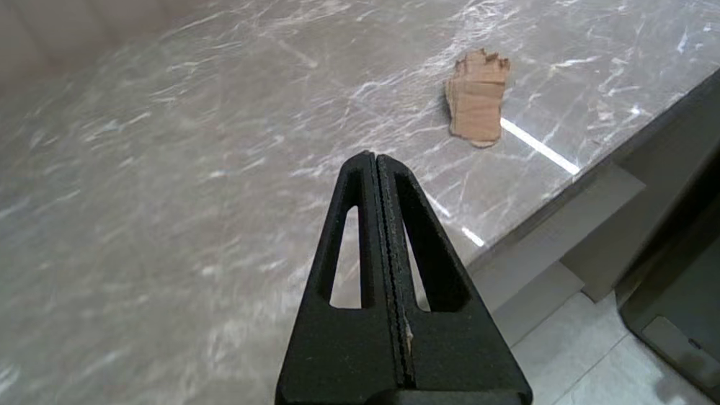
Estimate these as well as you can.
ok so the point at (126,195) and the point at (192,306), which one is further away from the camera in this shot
point at (126,195)

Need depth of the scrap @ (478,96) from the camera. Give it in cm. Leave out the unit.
41.9

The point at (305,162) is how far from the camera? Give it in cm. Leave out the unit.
41.4

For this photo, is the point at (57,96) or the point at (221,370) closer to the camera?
point at (221,370)

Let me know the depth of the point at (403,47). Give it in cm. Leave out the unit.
50.2

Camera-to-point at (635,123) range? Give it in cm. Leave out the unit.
40.8

